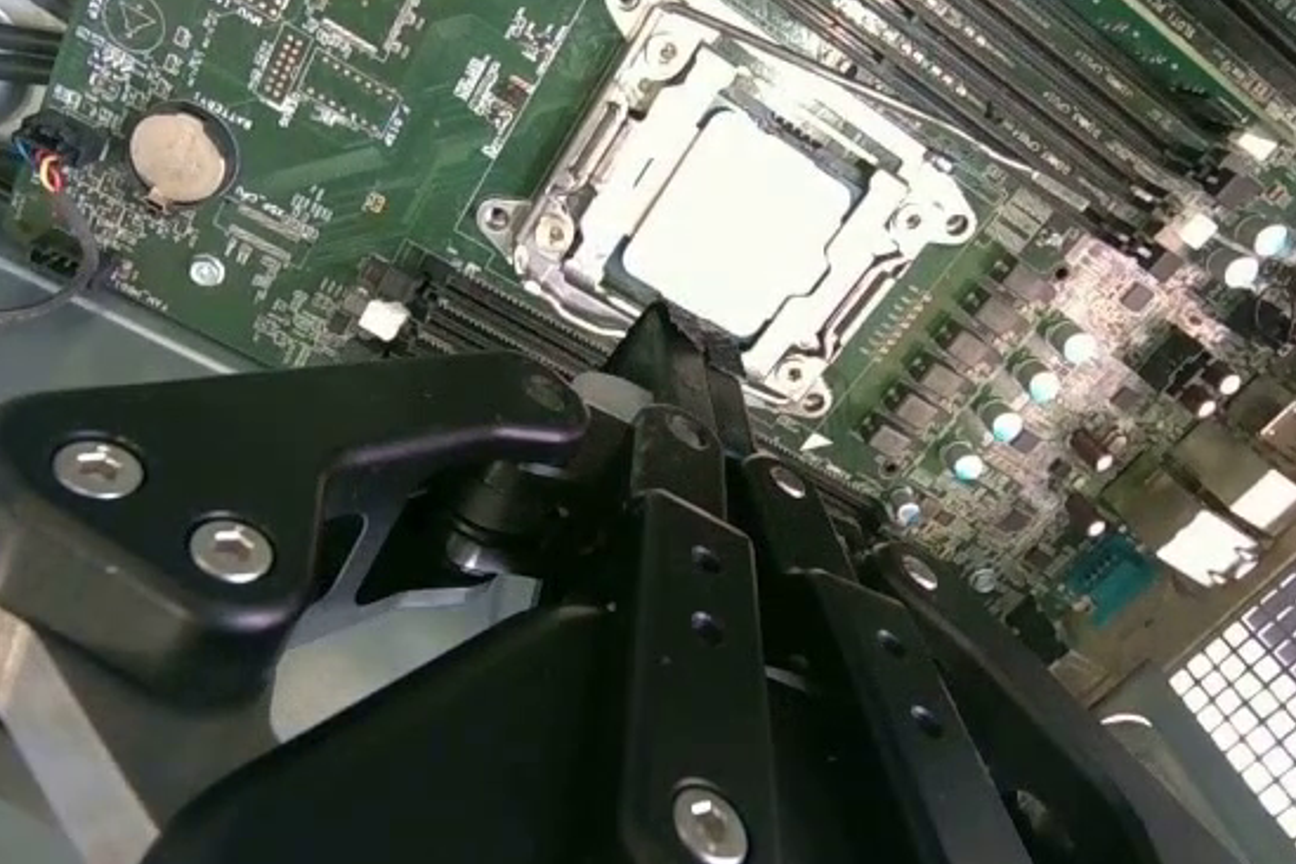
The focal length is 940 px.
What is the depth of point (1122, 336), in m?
0.243
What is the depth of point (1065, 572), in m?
0.280
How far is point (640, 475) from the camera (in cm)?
11.1
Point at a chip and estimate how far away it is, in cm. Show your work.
Location: (740, 232)
Edge pixels: (669, 182), (817, 280)
Size in the image = √((817 − 669)² + (280 − 182)²) = 178 px
True size ≈ 4.3 cm
Depth = focal length × true size / size in the image = 940 × 4.3 / 178 = 22.7 cm
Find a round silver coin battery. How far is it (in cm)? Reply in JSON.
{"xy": [171, 152], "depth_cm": 20.2}
